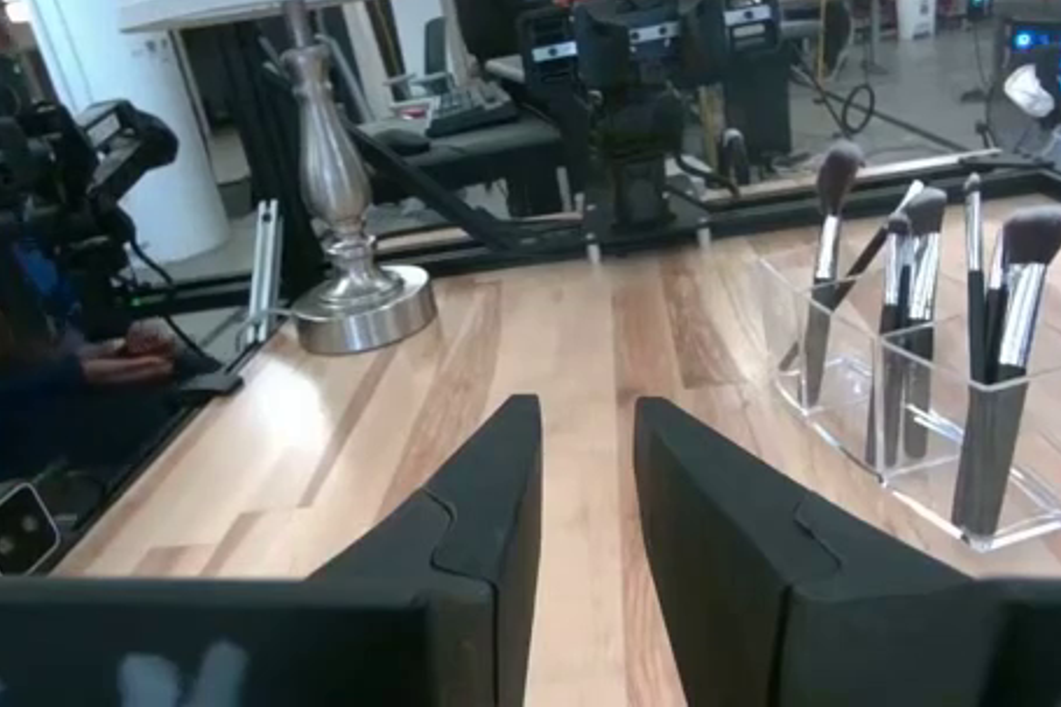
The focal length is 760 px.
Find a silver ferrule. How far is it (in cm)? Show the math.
Location: (1029, 274)
Edge pixels: (1018, 364), (1026, 265)
Span in the image = sqrt((1026 - 1018)^2 + (364 - 265)^2) = 99 px
True span: about 4.3 cm
Depth = focal length * true span / span in the image = 760 * 4.3 / 99 = 33.0 cm
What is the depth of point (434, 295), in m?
0.70
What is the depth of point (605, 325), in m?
0.59
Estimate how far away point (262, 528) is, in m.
0.42
